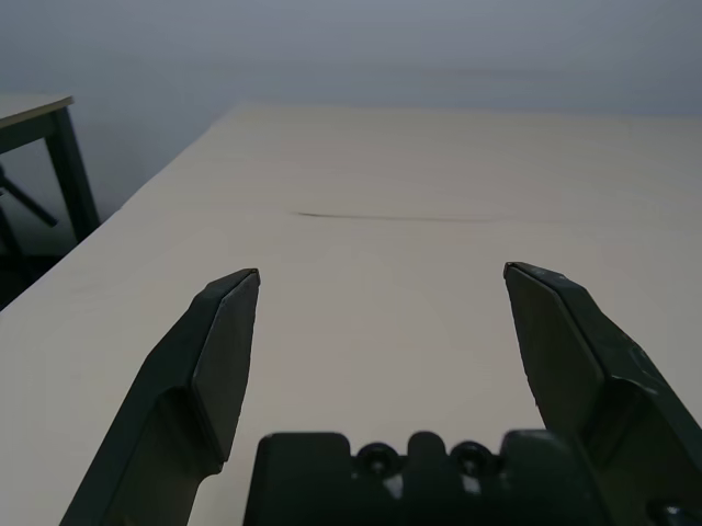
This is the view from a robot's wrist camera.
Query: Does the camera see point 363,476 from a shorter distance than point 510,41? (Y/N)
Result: Y
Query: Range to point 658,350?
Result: 29.6 cm
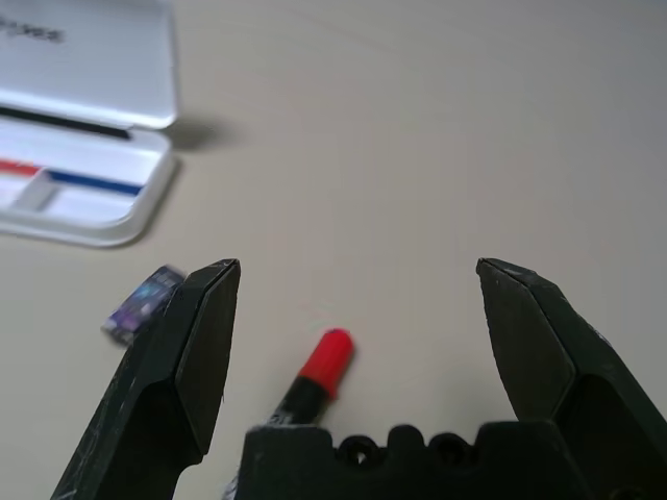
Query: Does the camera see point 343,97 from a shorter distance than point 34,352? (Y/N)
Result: N
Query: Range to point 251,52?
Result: 38.7 cm
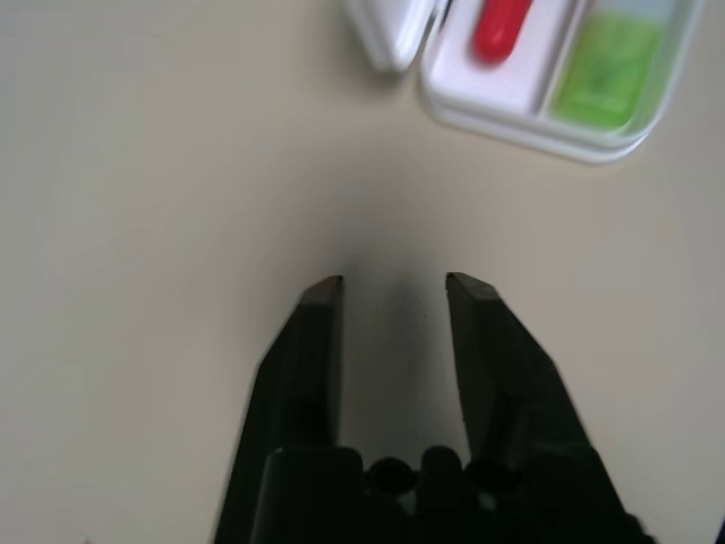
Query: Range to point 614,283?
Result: 15.9 cm
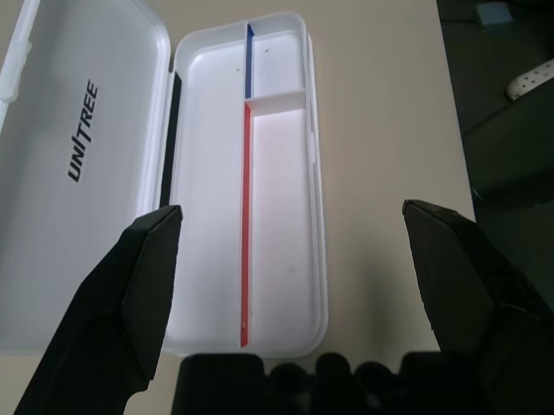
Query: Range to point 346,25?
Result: 24.4 cm
